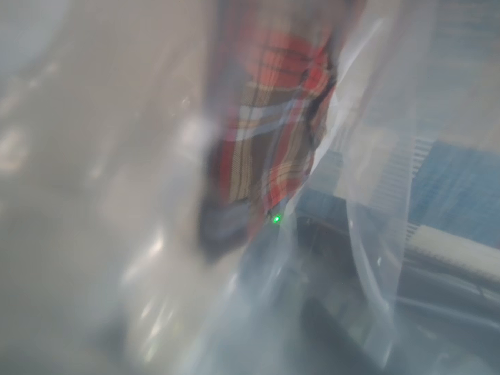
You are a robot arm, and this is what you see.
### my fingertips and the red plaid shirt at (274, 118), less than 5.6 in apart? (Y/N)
Y.

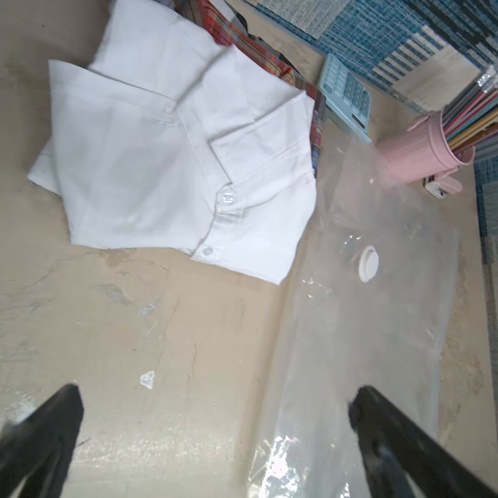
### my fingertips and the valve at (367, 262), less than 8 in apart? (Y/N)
N.

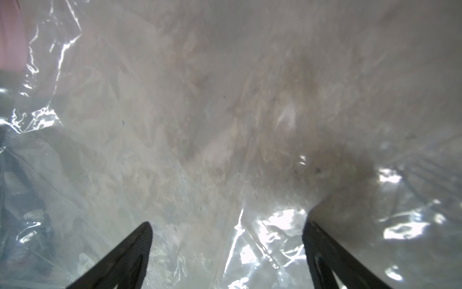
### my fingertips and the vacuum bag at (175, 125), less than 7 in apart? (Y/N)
Y.

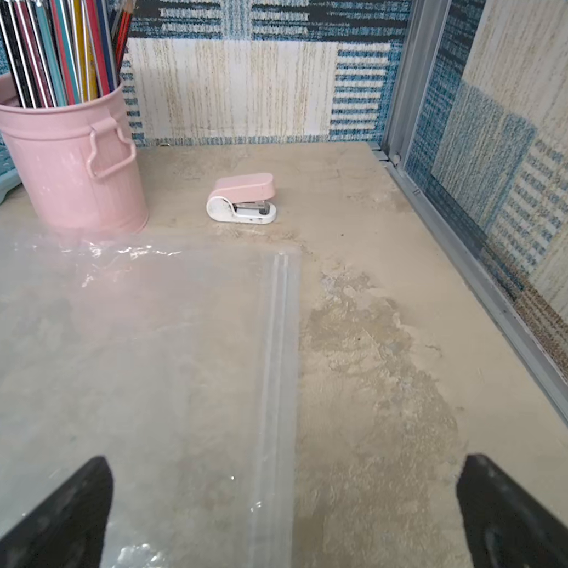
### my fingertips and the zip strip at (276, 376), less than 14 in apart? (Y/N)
Y.

